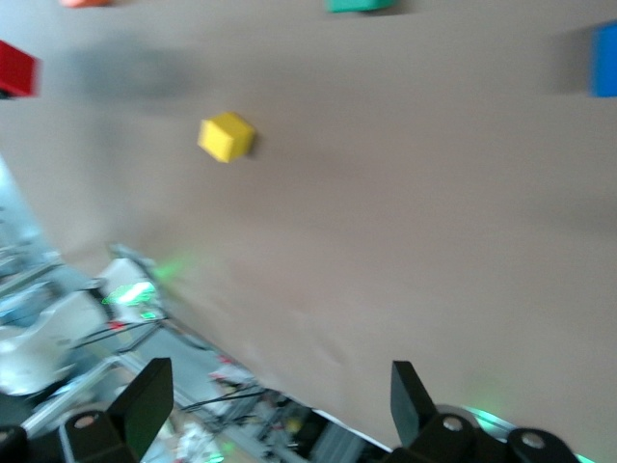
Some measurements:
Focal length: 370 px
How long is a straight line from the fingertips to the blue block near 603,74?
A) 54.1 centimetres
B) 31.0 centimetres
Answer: B)
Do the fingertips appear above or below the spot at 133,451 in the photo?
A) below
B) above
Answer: B)
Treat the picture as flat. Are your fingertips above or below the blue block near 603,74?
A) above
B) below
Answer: B)
